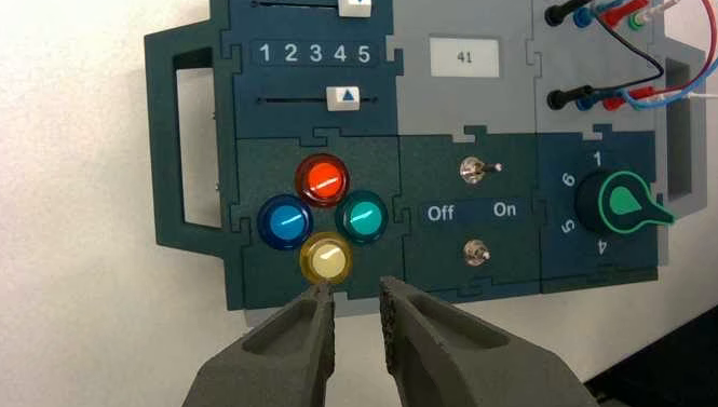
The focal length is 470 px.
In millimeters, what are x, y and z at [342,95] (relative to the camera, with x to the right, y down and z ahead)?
(-10, -65, 282)

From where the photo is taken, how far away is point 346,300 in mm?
296

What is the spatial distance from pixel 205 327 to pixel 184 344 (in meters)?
0.020

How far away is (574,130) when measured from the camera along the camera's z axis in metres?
0.340

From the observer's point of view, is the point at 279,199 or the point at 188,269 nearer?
the point at 279,199

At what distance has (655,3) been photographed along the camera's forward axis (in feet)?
1.179

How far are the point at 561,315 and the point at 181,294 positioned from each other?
0.337 m

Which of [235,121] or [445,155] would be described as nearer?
[235,121]

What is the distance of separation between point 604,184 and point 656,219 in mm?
50

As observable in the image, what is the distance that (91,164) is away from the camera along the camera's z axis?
324 millimetres

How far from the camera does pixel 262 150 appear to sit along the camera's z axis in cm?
27.4

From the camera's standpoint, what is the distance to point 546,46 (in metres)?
0.334

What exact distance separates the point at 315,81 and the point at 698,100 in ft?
0.964

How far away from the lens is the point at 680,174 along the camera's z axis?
374mm

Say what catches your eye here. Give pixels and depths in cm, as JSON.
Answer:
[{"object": "green dial", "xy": [625, 204], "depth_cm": 32.7}]

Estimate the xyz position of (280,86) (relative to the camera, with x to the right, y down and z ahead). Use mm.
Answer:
(-47, -69, 276)

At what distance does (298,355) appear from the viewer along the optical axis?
87mm
